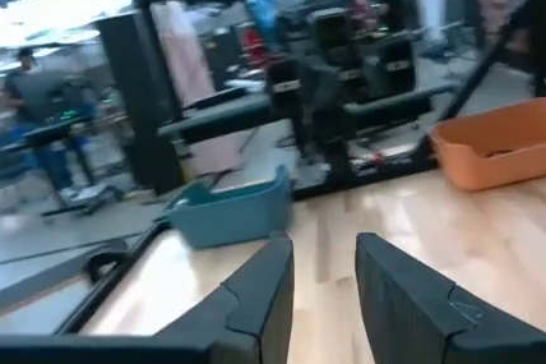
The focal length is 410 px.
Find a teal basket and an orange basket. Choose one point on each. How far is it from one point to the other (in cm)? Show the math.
Teal basket: pixel (235, 216), depth ~ 62.9 cm
Orange basket: pixel (516, 155), depth ~ 56.4 cm
Difference in the image plane ~ 40.3 cm
Depth difference = 62.9 - 56.4 = 6.5 cm
Total distance = sqrt(difference in the image plane**2 + depth difference**2) = sqrt(40.3**2 + 6.5**2) = 40.8 cm
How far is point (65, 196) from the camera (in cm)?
453.7
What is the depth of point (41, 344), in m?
0.04
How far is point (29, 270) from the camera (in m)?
3.31
